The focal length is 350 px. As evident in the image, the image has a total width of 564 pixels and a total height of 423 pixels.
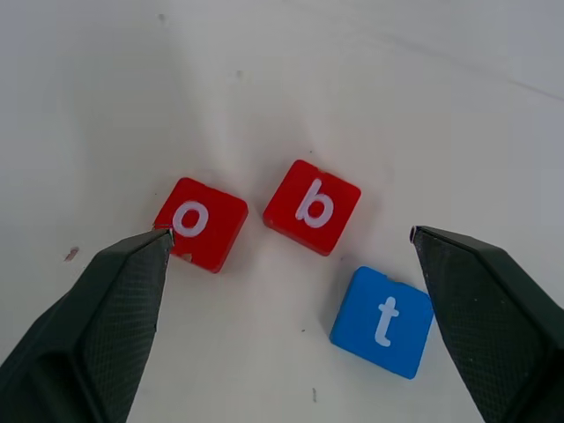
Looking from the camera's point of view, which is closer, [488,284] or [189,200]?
[488,284]

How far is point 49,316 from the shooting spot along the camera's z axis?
61 millimetres

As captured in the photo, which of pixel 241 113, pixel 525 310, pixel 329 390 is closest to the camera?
pixel 525 310

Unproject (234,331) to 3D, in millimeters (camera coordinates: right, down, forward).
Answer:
(-17, 47, 136)

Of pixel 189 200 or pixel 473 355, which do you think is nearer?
pixel 473 355

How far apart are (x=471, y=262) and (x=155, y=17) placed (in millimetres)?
202

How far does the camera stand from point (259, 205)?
15.4 centimetres

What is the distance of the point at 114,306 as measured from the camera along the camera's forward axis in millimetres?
66

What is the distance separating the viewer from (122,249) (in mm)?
78

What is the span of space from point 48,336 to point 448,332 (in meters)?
0.085

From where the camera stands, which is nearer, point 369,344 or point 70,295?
point 70,295

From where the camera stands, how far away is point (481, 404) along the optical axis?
0.233 feet

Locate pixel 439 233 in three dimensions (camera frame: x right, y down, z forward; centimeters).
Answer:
(4.3, 0.6, 9.3)

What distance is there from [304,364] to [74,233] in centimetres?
11.2

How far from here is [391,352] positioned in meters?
0.128

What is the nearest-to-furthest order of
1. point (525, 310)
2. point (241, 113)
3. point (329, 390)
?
point (525, 310), point (329, 390), point (241, 113)

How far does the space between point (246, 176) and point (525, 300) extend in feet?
0.383

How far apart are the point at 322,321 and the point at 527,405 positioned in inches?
3.24

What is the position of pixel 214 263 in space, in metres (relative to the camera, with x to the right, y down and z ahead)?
(-0.025, 0.021, 0.137)

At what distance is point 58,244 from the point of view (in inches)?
5.90

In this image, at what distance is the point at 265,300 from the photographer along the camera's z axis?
0.141 meters

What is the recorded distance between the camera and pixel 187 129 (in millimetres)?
167

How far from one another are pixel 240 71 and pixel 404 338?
0.146 m
